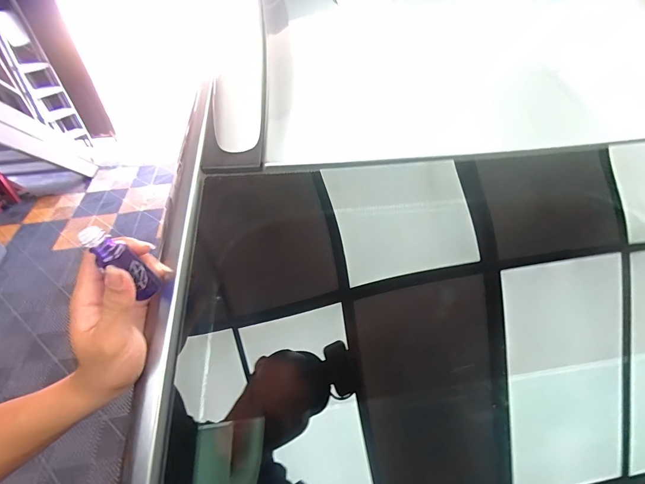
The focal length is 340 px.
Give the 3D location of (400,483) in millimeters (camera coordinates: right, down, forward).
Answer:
(252, 782, 1102)

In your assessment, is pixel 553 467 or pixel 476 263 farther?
pixel 553 467

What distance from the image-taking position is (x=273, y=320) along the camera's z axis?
0.861m

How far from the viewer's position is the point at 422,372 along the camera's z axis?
1.152 meters

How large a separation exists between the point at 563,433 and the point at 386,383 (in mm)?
534

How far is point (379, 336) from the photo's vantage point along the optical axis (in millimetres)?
1196

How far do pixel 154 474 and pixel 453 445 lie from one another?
106.5 cm

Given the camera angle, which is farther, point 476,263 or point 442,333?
point 442,333

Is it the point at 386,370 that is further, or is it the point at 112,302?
the point at 386,370

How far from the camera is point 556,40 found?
94.1 centimetres

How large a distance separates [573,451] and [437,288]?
602 mm

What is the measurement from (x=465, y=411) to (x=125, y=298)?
44.43 inches

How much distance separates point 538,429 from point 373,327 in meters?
0.588

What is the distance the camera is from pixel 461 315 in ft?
3.643

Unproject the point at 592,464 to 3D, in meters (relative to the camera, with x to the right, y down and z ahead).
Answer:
(0.776, 0.637, 0.978)

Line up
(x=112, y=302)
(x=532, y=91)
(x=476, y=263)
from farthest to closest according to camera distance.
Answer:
(x=532, y=91) → (x=476, y=263) → (x=112, y=302)

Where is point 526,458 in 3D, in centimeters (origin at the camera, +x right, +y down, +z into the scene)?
(64.7, 68.5, 107.7)

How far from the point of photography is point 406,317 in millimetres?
1179

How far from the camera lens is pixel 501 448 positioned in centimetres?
102.0

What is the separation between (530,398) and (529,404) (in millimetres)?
22

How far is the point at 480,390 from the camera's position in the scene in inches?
41.97

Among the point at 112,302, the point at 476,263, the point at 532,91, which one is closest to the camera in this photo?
the point at 112,302

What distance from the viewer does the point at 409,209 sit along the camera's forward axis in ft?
1.185
